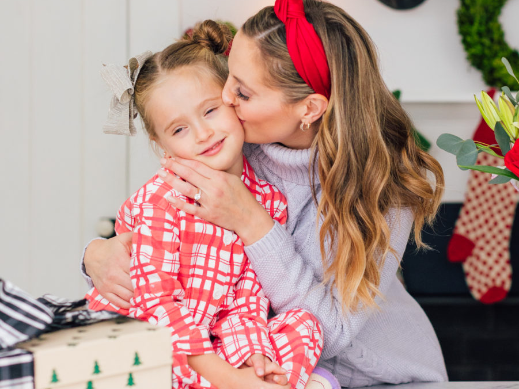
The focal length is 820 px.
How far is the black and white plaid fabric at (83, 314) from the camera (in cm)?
84.7
